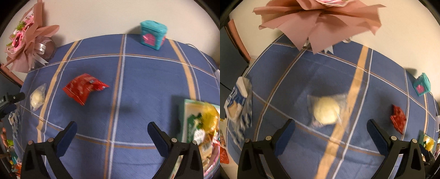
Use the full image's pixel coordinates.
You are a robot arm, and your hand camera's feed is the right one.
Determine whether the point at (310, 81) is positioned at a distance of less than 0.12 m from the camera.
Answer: No.
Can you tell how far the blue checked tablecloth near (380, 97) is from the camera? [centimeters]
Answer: Approximately 22.4 cm.
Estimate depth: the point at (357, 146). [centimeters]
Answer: Around 16.4 cm.
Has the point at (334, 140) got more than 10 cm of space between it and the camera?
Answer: Yes.
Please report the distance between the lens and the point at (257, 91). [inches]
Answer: 7.9 in from the camera.
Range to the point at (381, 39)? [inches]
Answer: The camera is 10.4 in from the point at (381, 39).
